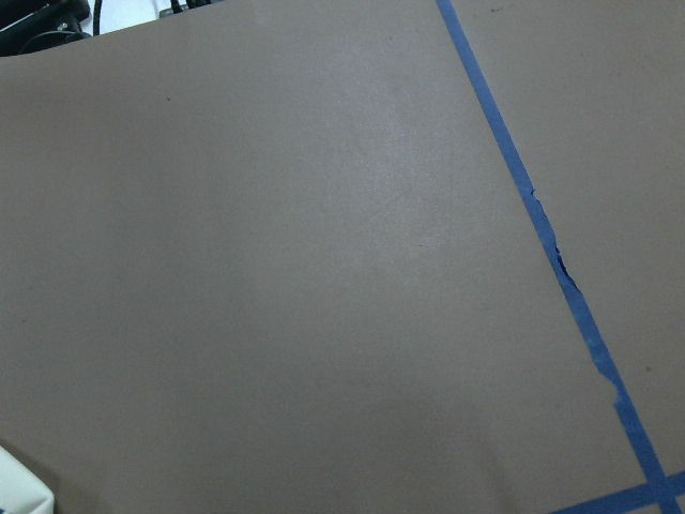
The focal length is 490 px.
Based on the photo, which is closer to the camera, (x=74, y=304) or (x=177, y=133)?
(x=74, y=304)

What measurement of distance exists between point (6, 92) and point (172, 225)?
182 millimetres

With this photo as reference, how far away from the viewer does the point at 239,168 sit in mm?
335

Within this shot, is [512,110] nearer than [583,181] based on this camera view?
No

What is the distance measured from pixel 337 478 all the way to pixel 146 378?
0.124 meters

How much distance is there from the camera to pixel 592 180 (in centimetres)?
31.4

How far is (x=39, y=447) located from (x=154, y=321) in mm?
92

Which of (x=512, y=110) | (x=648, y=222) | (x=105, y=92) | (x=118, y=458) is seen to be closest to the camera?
(x=118, y=458)

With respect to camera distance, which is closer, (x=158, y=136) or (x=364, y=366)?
(x=364, y=366)

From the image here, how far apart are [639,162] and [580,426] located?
0.561ft

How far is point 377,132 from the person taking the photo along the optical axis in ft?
1.107

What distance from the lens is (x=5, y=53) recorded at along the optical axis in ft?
1.545

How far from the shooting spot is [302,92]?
0.353 meters

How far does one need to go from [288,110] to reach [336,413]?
0.206m

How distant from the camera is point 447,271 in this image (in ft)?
0.984

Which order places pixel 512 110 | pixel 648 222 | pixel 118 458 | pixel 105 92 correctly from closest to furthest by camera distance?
pixel 118 458 < pixel 648 222 < pixel 512 110 < pixel 105 92

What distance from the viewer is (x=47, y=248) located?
322mm

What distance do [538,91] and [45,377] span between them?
1.196 ft

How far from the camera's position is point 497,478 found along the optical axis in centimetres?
25.9

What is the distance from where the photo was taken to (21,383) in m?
0.293

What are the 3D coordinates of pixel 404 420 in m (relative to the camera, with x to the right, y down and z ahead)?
(0.033, 0.091, 0.273)

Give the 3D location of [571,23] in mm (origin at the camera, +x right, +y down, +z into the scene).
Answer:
(164, -168, 357)

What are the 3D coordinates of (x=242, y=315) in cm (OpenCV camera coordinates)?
(-6.1, 3.6, 29.9)
